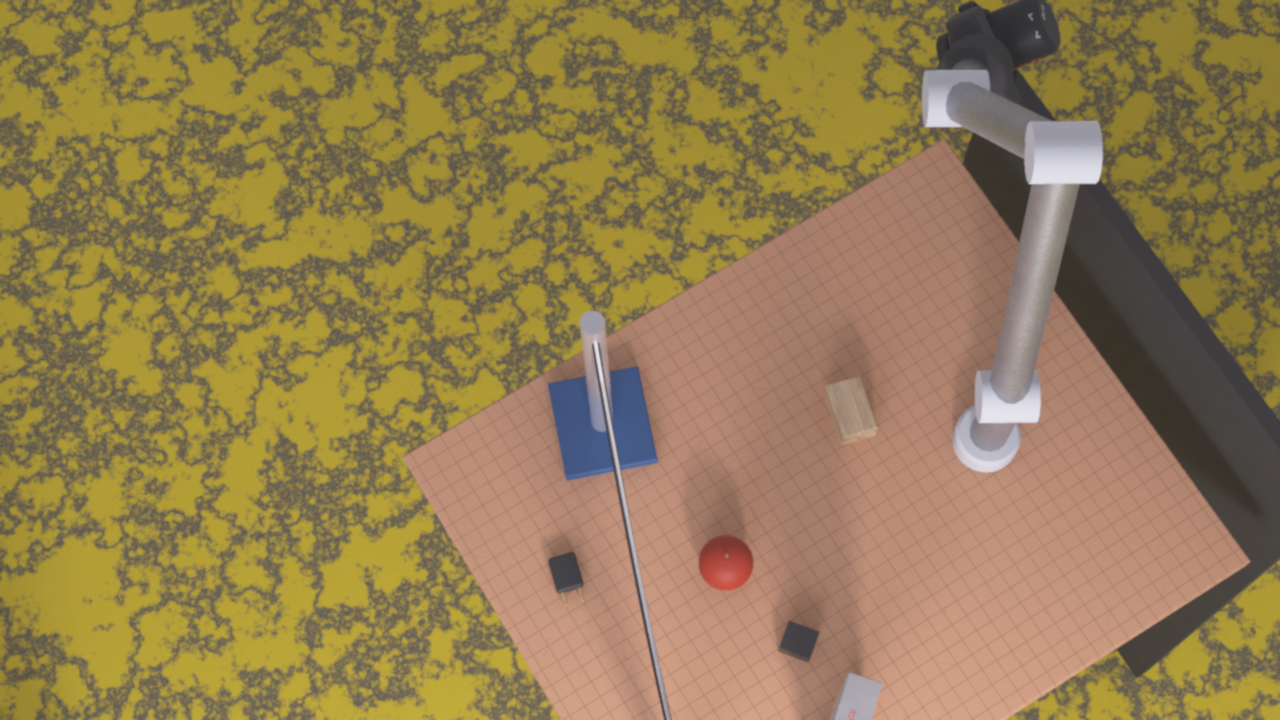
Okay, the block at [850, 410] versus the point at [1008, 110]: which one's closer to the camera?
the point at [1008, 110]
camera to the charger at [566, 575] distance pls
2.42 metres
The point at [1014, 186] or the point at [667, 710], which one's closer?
the point at [667, 710]
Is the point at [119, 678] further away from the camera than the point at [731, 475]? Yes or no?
yes
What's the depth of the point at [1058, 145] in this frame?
1.95 metres
